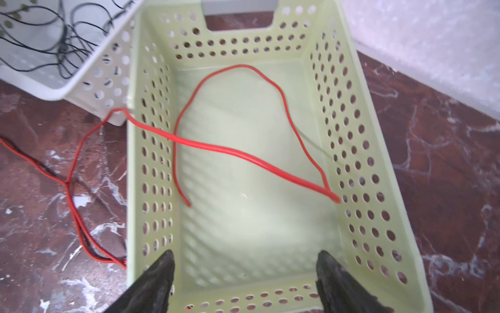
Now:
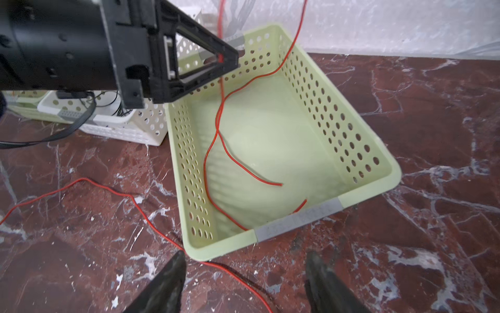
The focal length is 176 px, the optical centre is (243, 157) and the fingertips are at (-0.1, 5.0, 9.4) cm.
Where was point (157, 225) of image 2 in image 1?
[104, 244]
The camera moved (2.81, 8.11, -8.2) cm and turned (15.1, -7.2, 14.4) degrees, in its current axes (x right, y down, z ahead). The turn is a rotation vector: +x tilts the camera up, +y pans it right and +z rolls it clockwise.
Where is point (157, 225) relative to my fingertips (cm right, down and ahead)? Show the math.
Same point in image 1: (104, 244)
Lens distortion: small
Corrected for the turn = (104, 244) rotated by (-15.1, 7.2, -14.4) degrees = (146, 336)
Shift in y = 336 - 225 = 111 px
Pixels from centre = 336 - 157 = 179 px
Depth = (focal length * move down - pixels from centre * move ahead) / shift = (176 * 8.11 - 179 * (-8.2)) / 111 = (1427.36 - (-1467.8)) / 111 = 2895.16 / 111 = 26.1 cm
Right of the camera ≈ -12.8 cm
Down from the camera ≈ 9.4 cm
From the fingertips = (right, down, depth) - fingertips = (-12.8, 9.4, 26.1) - (-0.1, 5.0, 9.4) = (-12.7, 4.4, 16.7) cm
Between the fingers? no
